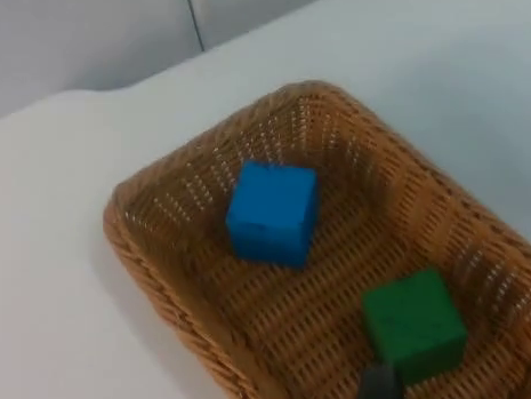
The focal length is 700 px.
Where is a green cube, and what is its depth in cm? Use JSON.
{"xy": [415, 325], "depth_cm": 40.6}
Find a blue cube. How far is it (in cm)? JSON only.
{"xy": [273, 209], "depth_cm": 45.2}
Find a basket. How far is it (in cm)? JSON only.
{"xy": [278, 335], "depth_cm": 46.0}
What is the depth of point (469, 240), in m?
0.453
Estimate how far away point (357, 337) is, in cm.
45.9
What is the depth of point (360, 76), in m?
0.605
